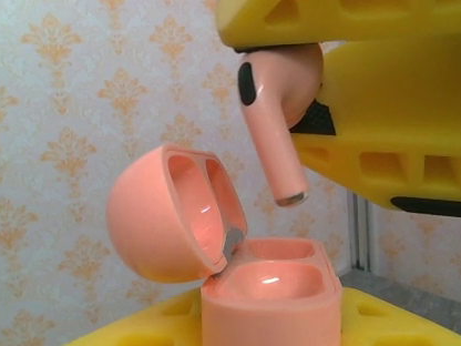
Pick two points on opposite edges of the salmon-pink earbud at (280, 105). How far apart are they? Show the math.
Actual size ~ 2.6 cm
Opposite edges: (280, 48), (280, 205)
Apparent size = 205 - 48 = 157 px
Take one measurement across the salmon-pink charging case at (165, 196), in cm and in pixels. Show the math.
Actual size ~ 1.9 cm
Opposite edges: (148, 153), (198, 278)
Apparent size = sqrt((198 - 148)**2 + (278 - 153)**2) = 135 px
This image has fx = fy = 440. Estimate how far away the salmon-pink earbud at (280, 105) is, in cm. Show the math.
Distance = focal length * actual size / apparent size = 440 * 2.6 / 157 = 7.3 cm
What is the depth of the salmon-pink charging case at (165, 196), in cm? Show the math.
Distance = focal length * actual size / apparent size = 440 * 1.9 / 135 = 6.2 cm
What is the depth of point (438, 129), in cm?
8.3
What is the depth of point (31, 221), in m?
0.462
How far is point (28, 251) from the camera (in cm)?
46.1
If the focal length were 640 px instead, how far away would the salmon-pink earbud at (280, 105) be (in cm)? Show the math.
Distance = focal length * actual size / apparent size = 640 * 2.6 / 157 = 10.6 cm
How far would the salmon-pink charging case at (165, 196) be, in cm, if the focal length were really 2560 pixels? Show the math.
Distance = focal length * actual size / apparent size = 2560 * 1.9 / 135 = 36.0 cm
